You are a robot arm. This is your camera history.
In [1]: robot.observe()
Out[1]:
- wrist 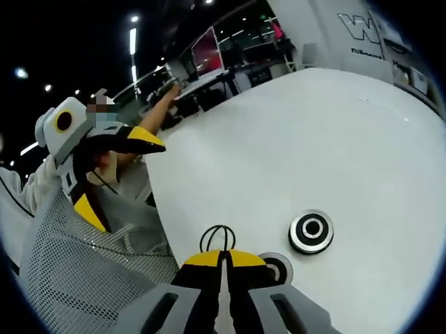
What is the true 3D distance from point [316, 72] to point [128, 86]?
Somewhere around 441.7 centimeters.
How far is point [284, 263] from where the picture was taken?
I'd say 10.0 centimeters.
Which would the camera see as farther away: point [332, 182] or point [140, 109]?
Point [140, 109], I'd say.
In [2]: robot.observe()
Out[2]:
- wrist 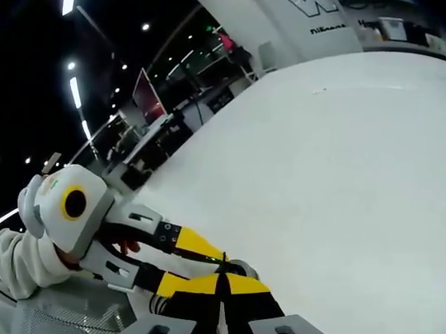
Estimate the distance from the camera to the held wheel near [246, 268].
12.4 centimeters, roughly.
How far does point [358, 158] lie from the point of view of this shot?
Close to 16.4 centimeters.
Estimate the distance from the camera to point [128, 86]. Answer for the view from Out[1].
288.3 centimeters or so.
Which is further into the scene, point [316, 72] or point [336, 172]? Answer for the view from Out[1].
It's point [316, 72].
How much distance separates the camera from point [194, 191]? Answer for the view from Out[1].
Depth: 22.9 centimeters.
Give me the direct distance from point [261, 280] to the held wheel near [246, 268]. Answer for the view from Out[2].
My estimate is 2.3 centimeters.
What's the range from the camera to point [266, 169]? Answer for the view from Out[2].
The camera is 25.0 centimeters from point [266, 169].
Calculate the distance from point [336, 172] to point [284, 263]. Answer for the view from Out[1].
I get 13.5 centimeters.
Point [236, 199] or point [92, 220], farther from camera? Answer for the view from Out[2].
The farther one is point [236, 199].
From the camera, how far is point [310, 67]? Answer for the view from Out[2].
63.8 centimeters.
